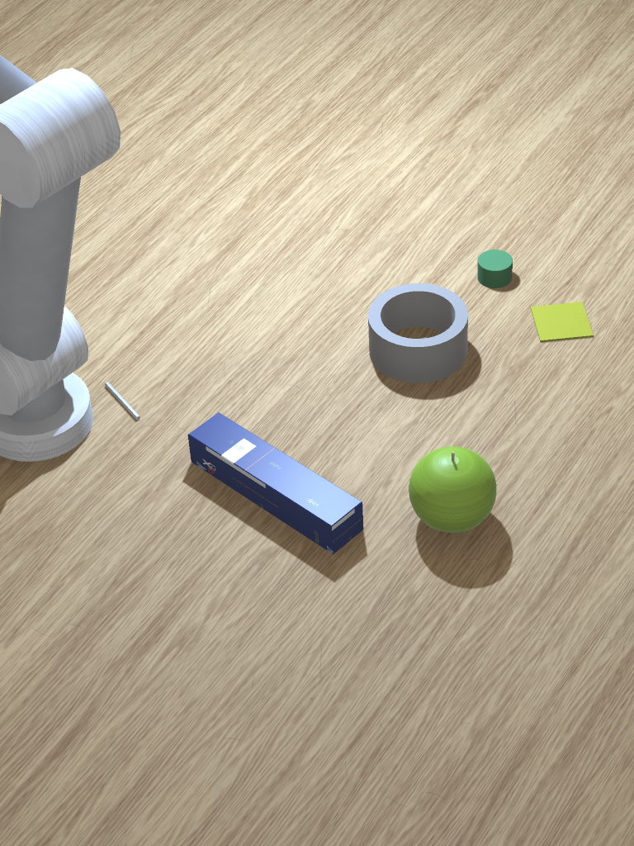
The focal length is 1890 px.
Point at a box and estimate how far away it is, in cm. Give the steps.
Position in the image: (276, 482)
Opposite edges: (260, 505), (291, 458)
Apparent span = sqrt((291 - 260)^2 + (505 - 458)^2) = 56 px
Physical span ≈ 5.4 cm
Depth = focal length * physical span / apparent span = 1890 * 5.4 / 56 = 182.2 cm
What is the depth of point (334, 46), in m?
2.387
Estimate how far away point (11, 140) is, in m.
1.533
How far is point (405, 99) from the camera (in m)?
2.292
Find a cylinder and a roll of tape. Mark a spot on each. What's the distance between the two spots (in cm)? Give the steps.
Cylinder: at (494, 268), depth ≈ 200.5 cm
Roll of tape: at (418, 352), depth ≈ 188.5 cm
Offset in the image plane ≈ 12.8 cm
Depth offset = 200.5 - 188.5 = 12.0 cm
Total distance = sqrt(offset in the image plane^2 + depth offset^2) = sqrt(12.8^2 + 12.0^2) = 17.5 cm
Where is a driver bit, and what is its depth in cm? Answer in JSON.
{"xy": [122, 401], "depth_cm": 190.5}
